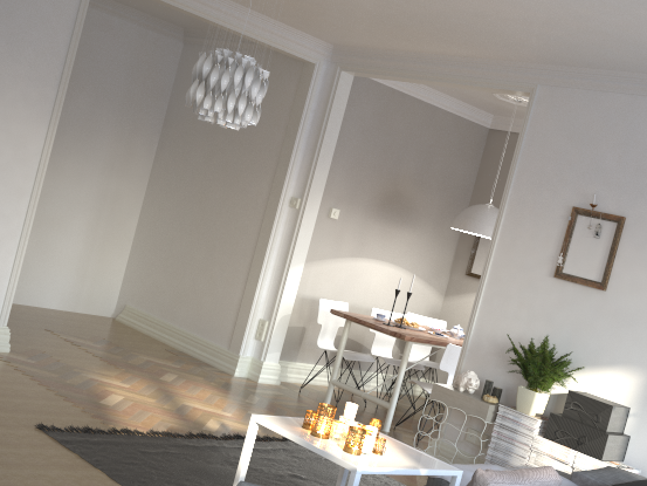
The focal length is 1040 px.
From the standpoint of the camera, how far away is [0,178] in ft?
22.8

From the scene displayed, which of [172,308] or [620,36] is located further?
[172,308]

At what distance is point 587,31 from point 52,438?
3544 mm

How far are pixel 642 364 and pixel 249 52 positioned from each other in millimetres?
4682

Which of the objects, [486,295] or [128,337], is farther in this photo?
[128,337]

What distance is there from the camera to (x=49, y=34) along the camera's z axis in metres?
6.98

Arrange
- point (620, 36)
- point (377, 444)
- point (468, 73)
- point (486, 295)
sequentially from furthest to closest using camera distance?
point (468, 73), point (486, 295), point (620, 36), point (377, 444)

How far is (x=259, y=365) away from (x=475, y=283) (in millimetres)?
2413

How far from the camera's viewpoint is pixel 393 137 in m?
9.16

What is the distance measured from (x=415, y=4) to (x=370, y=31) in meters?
1.25

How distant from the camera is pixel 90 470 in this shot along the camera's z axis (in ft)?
16.3

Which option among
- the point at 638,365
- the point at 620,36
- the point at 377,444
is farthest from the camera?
the point at 638,365

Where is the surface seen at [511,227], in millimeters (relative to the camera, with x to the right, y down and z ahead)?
(1260, -102, 6877)

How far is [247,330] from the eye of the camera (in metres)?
8.51

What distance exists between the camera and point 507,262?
6.85 meters

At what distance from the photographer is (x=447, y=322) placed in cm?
991

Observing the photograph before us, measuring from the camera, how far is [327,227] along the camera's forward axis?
885 cm

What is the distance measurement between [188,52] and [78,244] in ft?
6.71

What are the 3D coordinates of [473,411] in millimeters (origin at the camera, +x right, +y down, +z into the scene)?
(942, 1061, 6455)

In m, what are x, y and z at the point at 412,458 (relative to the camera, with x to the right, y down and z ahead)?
(0.40, 0.96, 4.58)

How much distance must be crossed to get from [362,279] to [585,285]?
3.16 m

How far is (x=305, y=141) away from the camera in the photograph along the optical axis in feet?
28.0

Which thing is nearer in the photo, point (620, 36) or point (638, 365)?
point (620, 36)
